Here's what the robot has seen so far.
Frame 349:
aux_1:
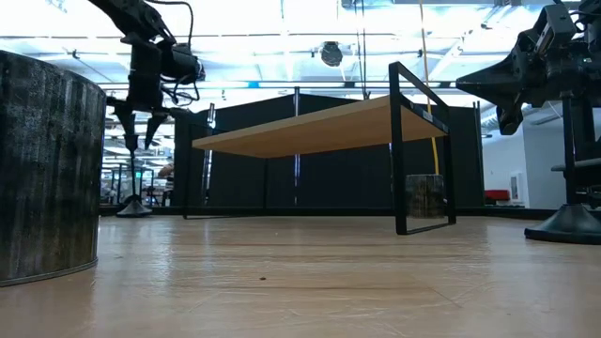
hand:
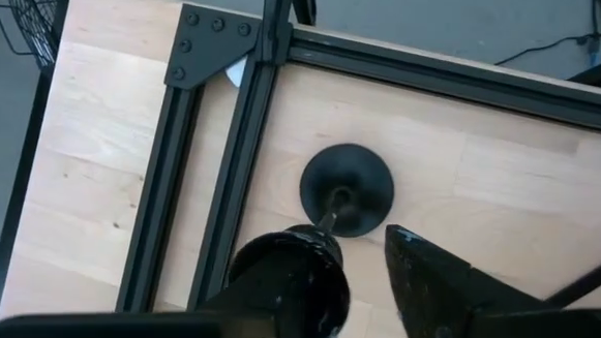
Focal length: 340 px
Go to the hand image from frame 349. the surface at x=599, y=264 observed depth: 0.217 meters.
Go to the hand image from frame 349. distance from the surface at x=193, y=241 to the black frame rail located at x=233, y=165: 0.070 meters.
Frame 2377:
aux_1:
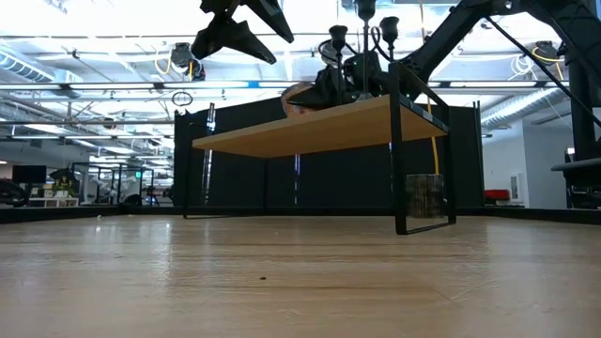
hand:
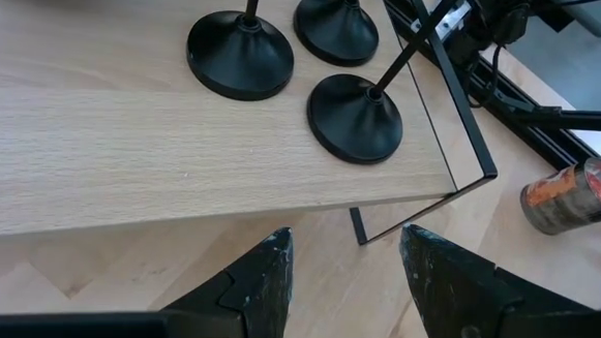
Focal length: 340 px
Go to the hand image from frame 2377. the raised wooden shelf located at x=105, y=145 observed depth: 0.175 meters.
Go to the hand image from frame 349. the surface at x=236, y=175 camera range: 0.244 meters.
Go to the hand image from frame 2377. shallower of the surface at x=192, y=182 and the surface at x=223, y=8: The surface at x=192, y=182.
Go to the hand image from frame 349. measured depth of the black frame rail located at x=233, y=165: 0.247 meters.
